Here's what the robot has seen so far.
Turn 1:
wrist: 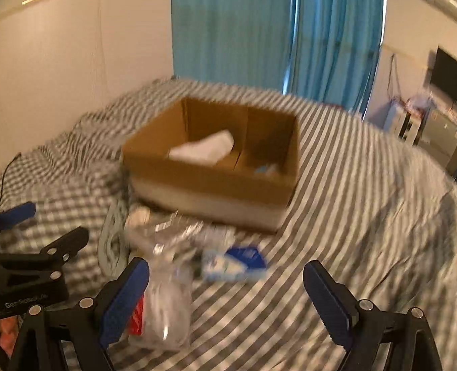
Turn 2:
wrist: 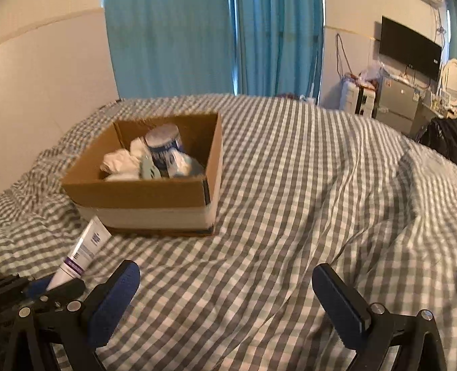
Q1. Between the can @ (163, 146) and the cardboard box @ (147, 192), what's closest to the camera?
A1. the cardboard box

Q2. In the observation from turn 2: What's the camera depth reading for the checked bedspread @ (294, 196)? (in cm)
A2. 31.9 centimeters

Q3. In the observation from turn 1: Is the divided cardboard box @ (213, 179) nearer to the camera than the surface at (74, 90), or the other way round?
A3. the divided cardboard box @ (213, 179)

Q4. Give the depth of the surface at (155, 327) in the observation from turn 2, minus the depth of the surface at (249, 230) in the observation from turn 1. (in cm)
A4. -9.3 centimeters

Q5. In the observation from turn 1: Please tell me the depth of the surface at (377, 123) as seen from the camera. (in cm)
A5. 165.5 centimeters

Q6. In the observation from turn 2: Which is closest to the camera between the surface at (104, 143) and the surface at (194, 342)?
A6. the surface at (194, 342)

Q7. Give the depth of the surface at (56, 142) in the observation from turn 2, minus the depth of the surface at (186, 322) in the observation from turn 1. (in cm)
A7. 39.0 centimeters

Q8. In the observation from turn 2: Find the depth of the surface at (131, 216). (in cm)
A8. 25.0 centimeters

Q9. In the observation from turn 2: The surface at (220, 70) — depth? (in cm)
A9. 177.1 centimeters

